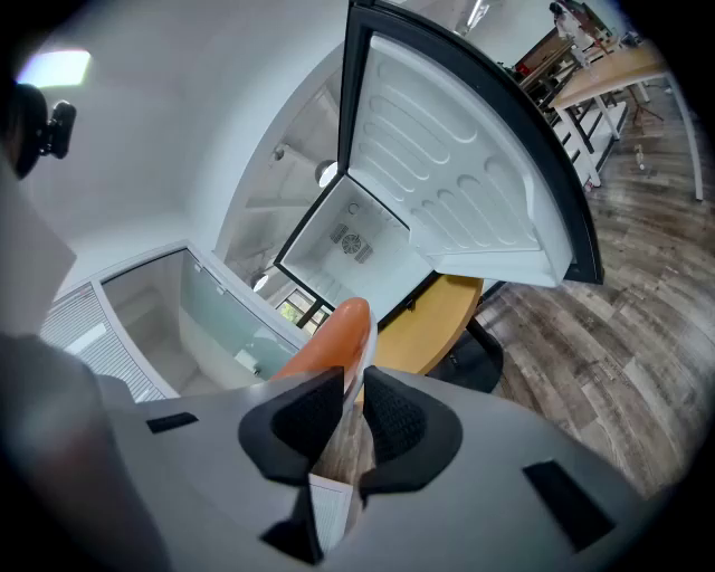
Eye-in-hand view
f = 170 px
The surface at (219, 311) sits 146.5 cm from the camera.
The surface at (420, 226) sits 42.1 cm from the camera.
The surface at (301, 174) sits 349.6 cm from the camera.
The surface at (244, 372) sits 181.0 cm from the camera.
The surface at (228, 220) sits 134.5 cm from the camera.
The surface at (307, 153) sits 314.4 cm from the camera.
